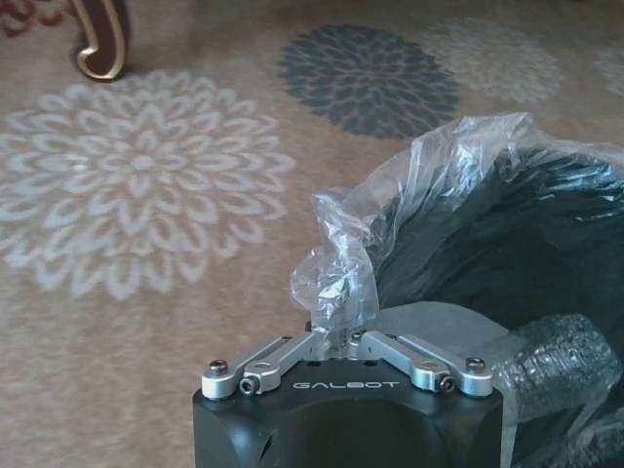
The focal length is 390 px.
Input: Looking at this photo, what's the depth of pixel x=409, y=132 (centimeters)? No need to be exact. Answer in JSON.
Output: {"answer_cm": 70}
Input: Checking: how far is pixel x=565, y=65 from my camera right now (centimeters)? No need to be exact. Answer in JSON.
Output: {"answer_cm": 92}
Input: Nearer to camera: pixel x=267, y=30, or pixel x=248, y=268? Answer in JSON.
Output: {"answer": "pixel x=248, y=268"}
Input: Give the depth of pixel x=341, y=78 relative to the camera. (Unit: centimeters) No need to be exact. Answer in JSON.
Output: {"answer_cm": 76}
Input: In terms of distance from the camera, does pixel x=539, y=26 exceed pixel x=26, y=338? Answer in JSON.
Output: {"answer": true}
Input: How far would I have to move to get from pixel x=267, y=30 to pixel x=26, y=338 in a straight line (centimeters)? No need to be exact. Answer in JSON.
Output: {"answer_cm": 72}
